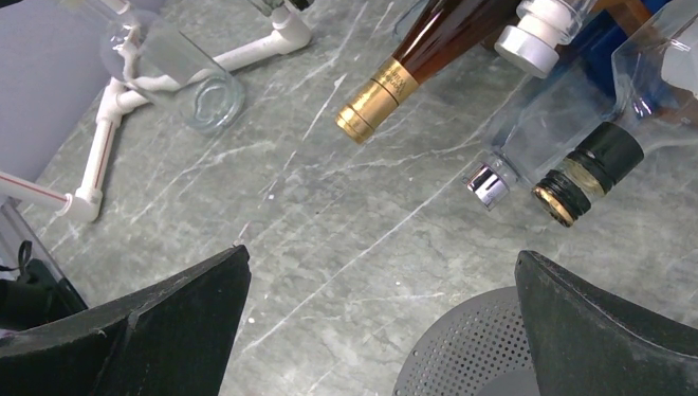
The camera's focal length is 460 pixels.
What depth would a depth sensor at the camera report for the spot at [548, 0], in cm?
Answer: 22.4
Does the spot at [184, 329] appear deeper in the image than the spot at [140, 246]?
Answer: No.
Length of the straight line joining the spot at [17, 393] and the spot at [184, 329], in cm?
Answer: 4.5
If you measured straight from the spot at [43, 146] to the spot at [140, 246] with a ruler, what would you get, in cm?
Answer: 37.6
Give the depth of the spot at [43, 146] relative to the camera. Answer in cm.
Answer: 86.7
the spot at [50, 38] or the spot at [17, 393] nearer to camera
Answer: spot at [17, 393]
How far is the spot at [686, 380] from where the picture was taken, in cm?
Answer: 5.6
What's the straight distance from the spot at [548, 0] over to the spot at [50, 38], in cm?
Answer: 85.0
